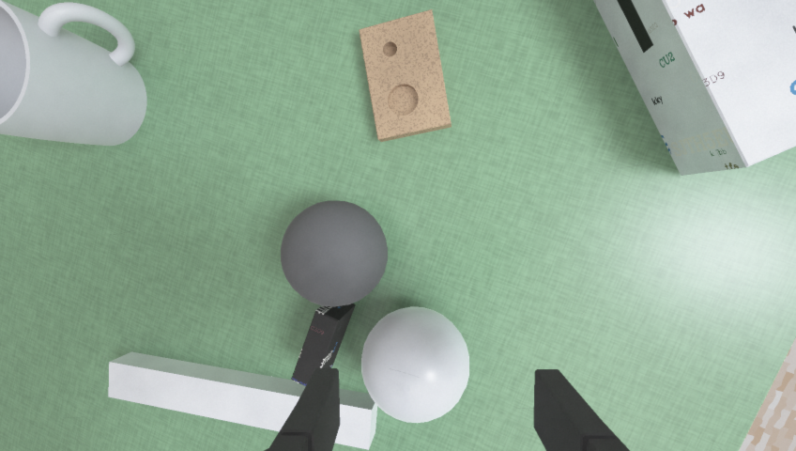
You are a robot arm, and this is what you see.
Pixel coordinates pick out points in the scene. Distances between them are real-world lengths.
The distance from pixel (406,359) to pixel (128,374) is 234 millimeters.
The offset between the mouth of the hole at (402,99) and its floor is 5 millimeters.
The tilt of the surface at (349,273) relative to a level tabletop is 37°.
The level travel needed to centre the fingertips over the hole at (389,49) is 183 millimeters.
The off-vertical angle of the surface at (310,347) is 90°.
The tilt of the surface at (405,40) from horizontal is 0°.
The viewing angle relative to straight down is 11°.
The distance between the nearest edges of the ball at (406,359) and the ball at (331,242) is 18 millimeters.
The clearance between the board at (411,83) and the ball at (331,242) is 48 millimeters.
